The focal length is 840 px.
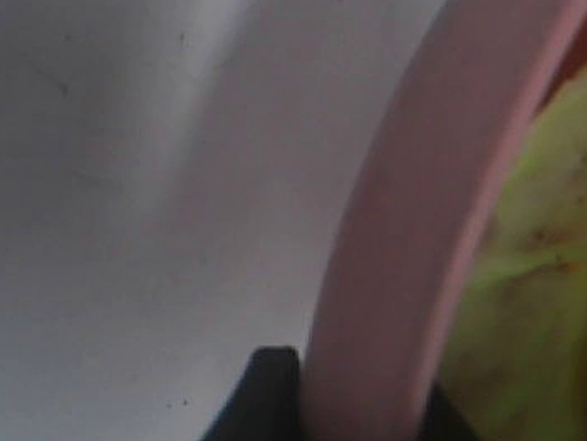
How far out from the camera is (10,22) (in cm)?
17.6

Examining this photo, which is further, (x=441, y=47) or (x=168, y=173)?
(x=168, y=173)

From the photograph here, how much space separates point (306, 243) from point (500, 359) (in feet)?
0.39

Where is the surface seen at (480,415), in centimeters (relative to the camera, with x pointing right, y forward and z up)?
(2.6, 11.8, -2.7)

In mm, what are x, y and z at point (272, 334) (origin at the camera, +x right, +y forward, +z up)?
(-6, 232, -31)

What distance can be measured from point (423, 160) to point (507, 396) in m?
0.05

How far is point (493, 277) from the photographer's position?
113 millimetres

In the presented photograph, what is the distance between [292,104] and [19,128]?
7.2 cm

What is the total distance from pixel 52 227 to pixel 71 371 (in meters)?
0.04

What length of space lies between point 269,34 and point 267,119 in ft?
0.07

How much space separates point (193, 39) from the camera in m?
0.20

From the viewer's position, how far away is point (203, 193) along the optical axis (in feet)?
0.69

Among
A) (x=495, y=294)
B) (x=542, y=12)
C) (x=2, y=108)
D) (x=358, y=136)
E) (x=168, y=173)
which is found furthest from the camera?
(x=358, y=136)

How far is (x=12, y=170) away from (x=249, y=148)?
0.196 ft

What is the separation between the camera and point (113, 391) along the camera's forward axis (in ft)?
0.68

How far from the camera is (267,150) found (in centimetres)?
22.0

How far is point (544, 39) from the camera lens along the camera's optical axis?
0.260 ft

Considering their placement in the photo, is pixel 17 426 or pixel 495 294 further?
pixel 17 426

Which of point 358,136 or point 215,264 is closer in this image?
point 215,264

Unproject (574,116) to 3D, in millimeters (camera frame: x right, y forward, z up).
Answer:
(37, 110, 14)

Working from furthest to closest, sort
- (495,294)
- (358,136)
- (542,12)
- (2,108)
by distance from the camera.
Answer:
(358,136) → (2,108) → (495,294) → (542,12)

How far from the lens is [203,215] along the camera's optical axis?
0.21m

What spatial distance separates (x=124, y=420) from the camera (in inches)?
8.24
